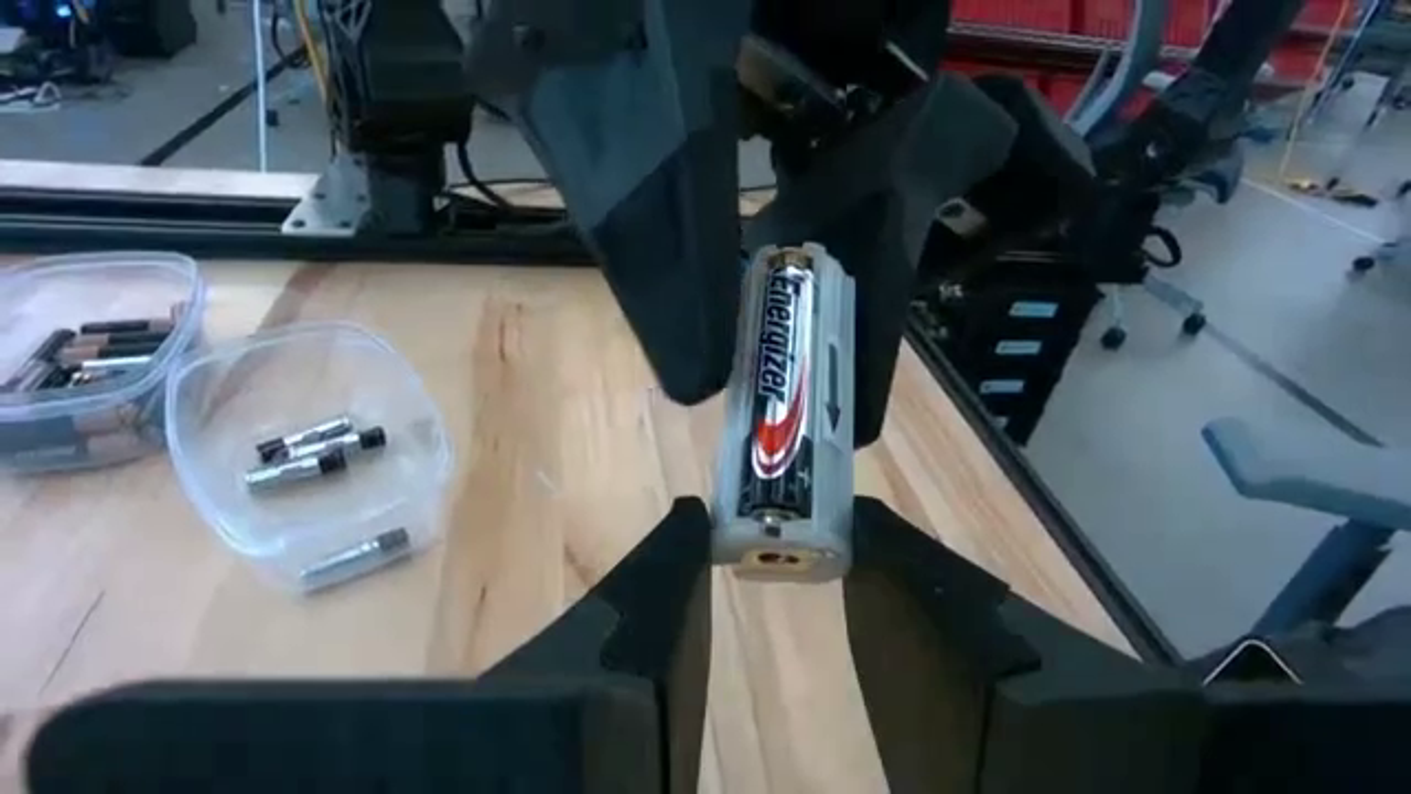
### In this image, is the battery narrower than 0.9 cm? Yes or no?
No.

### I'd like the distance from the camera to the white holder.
10 cm.

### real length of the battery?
6 cm.

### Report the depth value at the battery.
11 cm.

